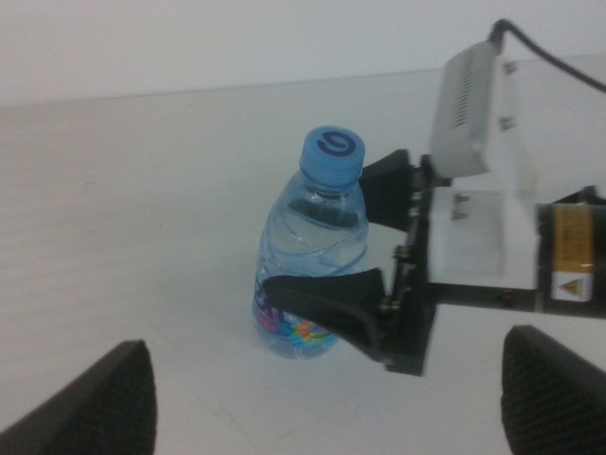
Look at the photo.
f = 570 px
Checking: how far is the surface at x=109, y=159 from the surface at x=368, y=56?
Looks like 12.0in.
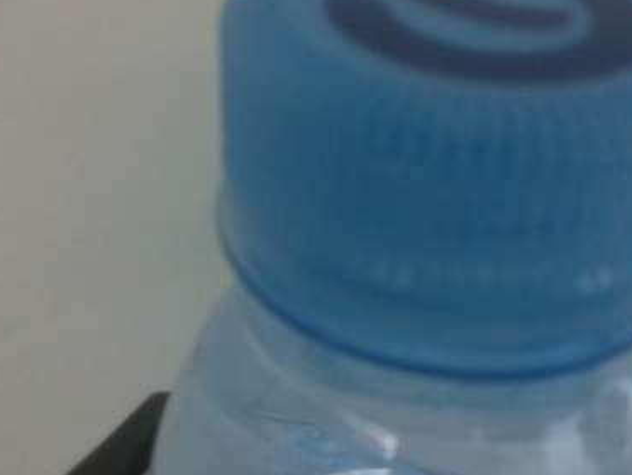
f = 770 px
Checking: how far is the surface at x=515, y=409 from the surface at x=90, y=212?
Looks like 8.0in.
